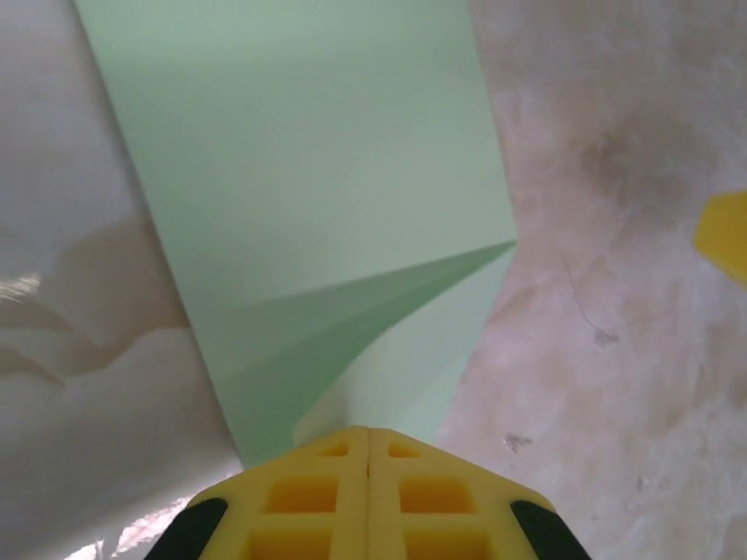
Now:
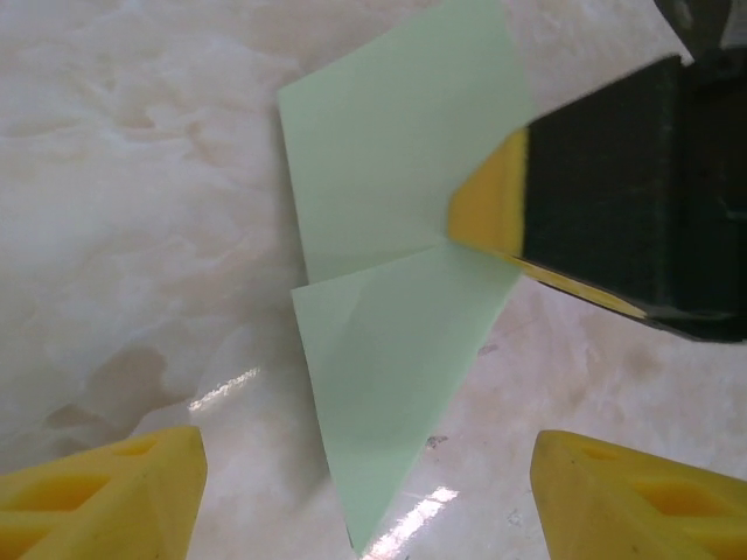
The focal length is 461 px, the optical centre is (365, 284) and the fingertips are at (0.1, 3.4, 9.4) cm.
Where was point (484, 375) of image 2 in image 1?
[593, 369]
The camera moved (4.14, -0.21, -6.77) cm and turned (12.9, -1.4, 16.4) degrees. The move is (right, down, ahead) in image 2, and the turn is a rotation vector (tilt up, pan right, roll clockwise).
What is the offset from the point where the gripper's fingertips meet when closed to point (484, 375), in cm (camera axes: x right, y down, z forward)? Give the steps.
Same point in image 1: (593, 369)
Lens distortion: small
Without the rotation = (593, 369) rotated by (-12.9, 1.4, -16.4) degrees = (651, 407)
Shift in x = 651 - 484 = 167 px
Pixels from centre = 651 - 365 = 286 px
Depth = (focal length * move right - pixels from centre * move ahead) / shift = (461 * 4.14 - 286 * (-6.77)) / 167 = (1908.54 - (-1936.22)) / 167 = 3844.76 / 167 = 23.0 cm
Right of the camera = (x - centre x) * depth / focal length = (484 - 365) * 23.0 / 461 = 5.9 cm
Down from the camera = (y - centre y) * depth / focal length = (375 - 284) * 23.0 / 461 = 4.5 cm
From the fingertips = (right, down, depth) - fingertips = (5.9, 4.5, 23.0) - (0.1, 3.4, 9.4) = (5.8, 1.1, 13.6) cm
Between the fingers? no
